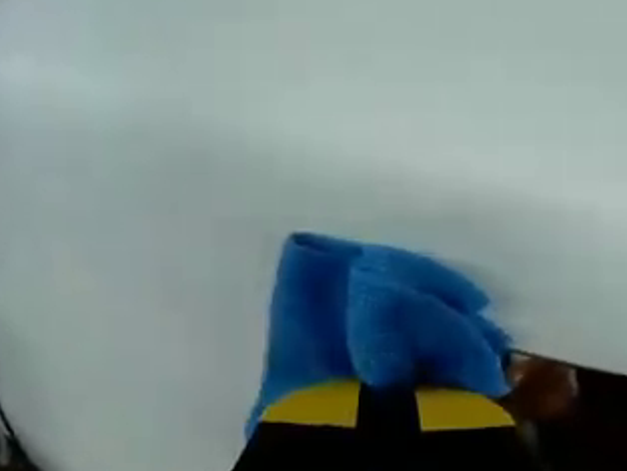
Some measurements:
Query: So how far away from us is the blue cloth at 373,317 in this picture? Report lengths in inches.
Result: The range from the camera to the blue cloth at 373,317 is 4.1 in.
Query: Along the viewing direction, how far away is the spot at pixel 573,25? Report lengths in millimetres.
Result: Along the camera's viewing axis, the spot at pixel 573,25 is 110 mm out.
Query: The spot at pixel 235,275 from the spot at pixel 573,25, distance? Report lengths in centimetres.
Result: Measured in 3D, the distance from the spot at pixel 235,275 to the spot at pixel 573,25 is 15.6 cm.
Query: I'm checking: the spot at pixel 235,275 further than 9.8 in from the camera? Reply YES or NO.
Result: NO
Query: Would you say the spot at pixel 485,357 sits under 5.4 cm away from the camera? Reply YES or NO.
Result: NO
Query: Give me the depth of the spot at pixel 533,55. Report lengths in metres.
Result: In this image, the depth of the spot at pixel 533,55 is roughly 0.117 m.
